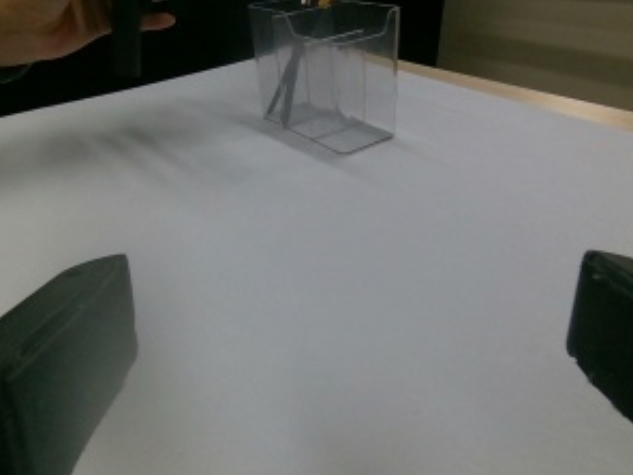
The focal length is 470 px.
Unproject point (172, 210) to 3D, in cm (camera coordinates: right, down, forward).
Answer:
(-9.9, -1.8, 31.7)

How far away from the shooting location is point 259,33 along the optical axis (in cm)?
38.5

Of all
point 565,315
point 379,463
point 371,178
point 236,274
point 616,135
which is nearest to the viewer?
point 379,463

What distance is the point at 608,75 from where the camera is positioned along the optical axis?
4.392 feet

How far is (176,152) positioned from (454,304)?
0.906ft

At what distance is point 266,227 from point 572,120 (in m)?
0.28

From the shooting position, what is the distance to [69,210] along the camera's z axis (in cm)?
32.7

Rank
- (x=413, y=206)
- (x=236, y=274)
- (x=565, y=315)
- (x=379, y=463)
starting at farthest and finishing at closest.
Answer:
(x=413, y=206) > (x=236, y=274) > (x=565, y=315) > (x=379, y=463)

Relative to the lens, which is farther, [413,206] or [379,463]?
[413,206]

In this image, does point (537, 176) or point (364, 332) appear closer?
point (364, 332)

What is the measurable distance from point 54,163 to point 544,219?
383 mm

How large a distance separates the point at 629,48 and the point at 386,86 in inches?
50.40

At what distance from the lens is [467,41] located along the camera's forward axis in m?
1.58

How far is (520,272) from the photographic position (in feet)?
0.78

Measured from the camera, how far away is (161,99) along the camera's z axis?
1.718 feet

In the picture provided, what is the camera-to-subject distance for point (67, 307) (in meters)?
0.07

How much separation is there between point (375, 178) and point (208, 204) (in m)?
0.12

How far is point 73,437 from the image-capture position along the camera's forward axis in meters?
0.07

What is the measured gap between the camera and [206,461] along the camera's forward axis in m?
0.17

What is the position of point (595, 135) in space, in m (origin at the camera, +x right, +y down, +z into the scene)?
(0.218, -0.080, 0.366)

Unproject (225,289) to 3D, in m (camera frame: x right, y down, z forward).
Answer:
(-0.048, 0.028, 0.245)

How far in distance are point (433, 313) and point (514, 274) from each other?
0.05 meters

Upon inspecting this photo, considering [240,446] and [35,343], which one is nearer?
[35,343]
